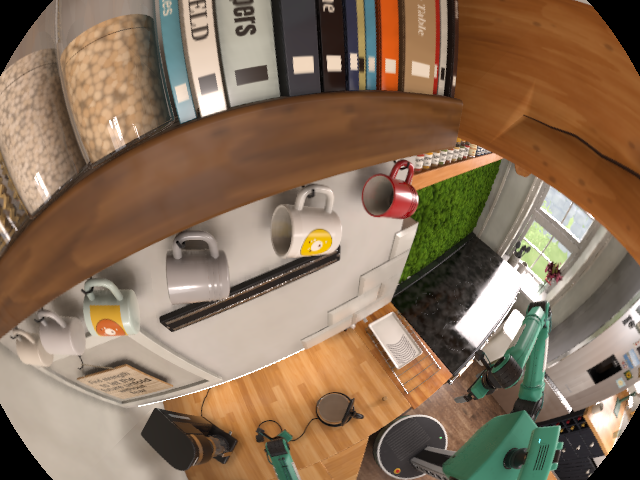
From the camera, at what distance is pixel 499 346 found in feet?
4.162

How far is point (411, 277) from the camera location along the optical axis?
4.514ft

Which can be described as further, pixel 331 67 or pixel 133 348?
pixel 133 348

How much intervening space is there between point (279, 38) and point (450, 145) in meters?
0.273

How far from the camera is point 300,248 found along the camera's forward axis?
269mm

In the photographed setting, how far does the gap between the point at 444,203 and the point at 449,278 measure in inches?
24.62

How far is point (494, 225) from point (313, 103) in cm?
209.7

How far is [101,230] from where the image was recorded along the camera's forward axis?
111 millimetres

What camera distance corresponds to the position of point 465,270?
138.3cm

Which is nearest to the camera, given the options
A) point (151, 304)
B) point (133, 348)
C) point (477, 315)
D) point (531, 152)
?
point (531, 152)

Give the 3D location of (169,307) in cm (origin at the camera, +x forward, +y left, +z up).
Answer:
(33.5, 29.2, -13.1)

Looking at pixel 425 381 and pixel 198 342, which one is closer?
pixel 198 342

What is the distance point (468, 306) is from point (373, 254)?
1.116 metres

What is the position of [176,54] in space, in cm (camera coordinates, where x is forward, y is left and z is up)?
(8.6, 9.9, 12.8)

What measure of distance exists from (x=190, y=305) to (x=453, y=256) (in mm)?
1736

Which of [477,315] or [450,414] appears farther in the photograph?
[450,414]

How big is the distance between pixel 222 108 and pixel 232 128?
18 millimetres

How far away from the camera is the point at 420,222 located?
1.023 metres

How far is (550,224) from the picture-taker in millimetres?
1099

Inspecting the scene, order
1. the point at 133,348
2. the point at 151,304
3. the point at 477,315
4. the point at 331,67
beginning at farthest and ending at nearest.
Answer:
the point at 477,315, the point at 133,348, the point at 151,304, the point at 331,67

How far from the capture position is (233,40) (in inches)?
3.94

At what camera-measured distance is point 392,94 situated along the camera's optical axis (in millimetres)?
172

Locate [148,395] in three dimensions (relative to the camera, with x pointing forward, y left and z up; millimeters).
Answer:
(482, 652, -591)
